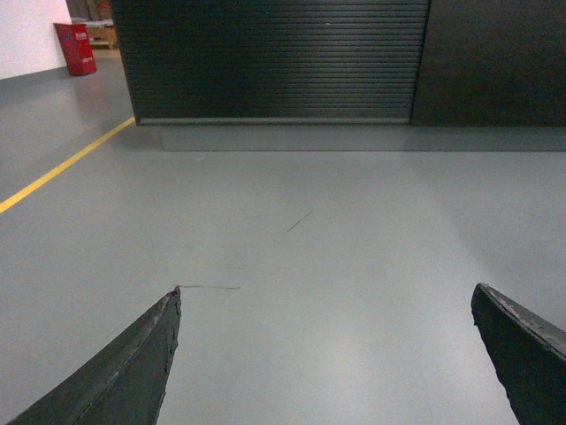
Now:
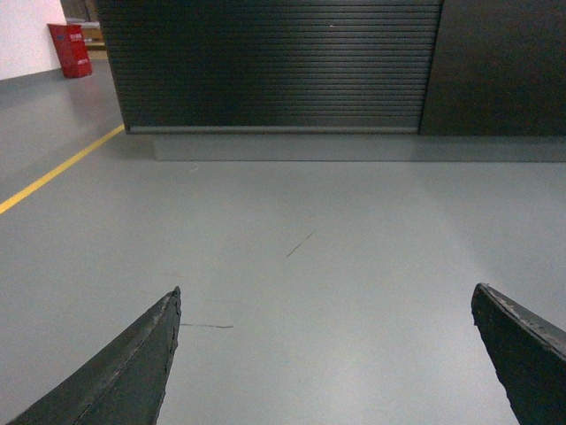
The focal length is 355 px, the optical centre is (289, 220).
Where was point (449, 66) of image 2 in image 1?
[437, 61]
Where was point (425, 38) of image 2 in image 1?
[415, 35]
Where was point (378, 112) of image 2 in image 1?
[372, 104]
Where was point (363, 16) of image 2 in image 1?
[357, 15]
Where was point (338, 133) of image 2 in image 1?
[334, 124]
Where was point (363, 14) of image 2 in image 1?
[357, 13]
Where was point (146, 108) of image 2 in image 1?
[155, 101]
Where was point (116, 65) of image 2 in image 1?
[128, 60]
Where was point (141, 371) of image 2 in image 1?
on the gripper
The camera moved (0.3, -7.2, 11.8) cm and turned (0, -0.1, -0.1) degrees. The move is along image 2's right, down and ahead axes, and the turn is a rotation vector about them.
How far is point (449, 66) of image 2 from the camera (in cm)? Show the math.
Match in image 1: (437, 61)
Lens distortion: small
Without the rotation = (437, 61) rotated by (0, 0.1, 0.1) degrees = (438, 61)
Parallax in x = 438 - 449 = -11 px
Pixels from centre = 438 - 289 = 149 px
Depth = (focal length × move right - pixels from centre × move ahead) / parallax = (355 × 0.3 - 149 × 11.8) / (-11) = (106.5 - 1758.2) / (-11) = -1651.7 / (-11) = 150.2 cm
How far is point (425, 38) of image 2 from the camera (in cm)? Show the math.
Match in image 1: (415, 35)
Lens distortion: small
Without the rotation = (415, 35) rotated by (0, 0.1, 0.1) degrees = (416, 35)
Parallax in x = 416 - 425 = -9 px, too small to triangulate
Depth ≈ 143.5 cm
